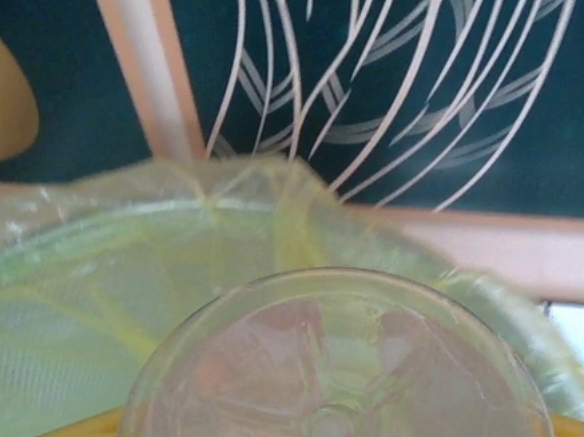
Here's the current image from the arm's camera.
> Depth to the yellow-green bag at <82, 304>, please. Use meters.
Roughly 0.229 meters.
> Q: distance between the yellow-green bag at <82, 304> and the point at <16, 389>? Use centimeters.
I'd say 4.6 centimeters.
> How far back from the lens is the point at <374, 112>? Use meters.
Estimated at 0.344 meters.
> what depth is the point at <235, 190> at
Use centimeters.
It's roughly 20.8 centimeters from the lens.
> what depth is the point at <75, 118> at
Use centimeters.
I'd say 38.2 centimeters.
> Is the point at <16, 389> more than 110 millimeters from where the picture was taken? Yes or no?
Yes
